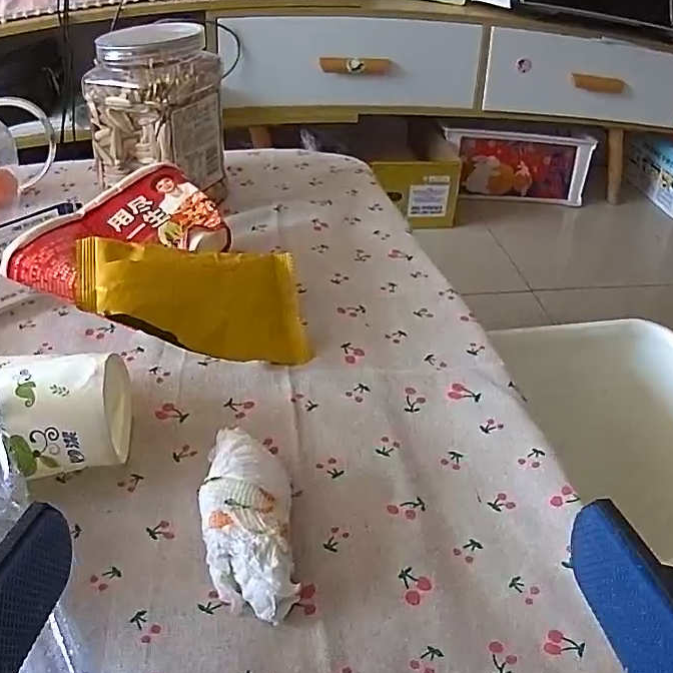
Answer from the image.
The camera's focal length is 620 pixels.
need width of the white tissue @ column 243, row 496
Reply in plain English. It's about 33mm across.
How far into the scene is the yellow wrapper @ column 221, row 305, counting from the camera? Reply in plain English. 329mm, roughly.
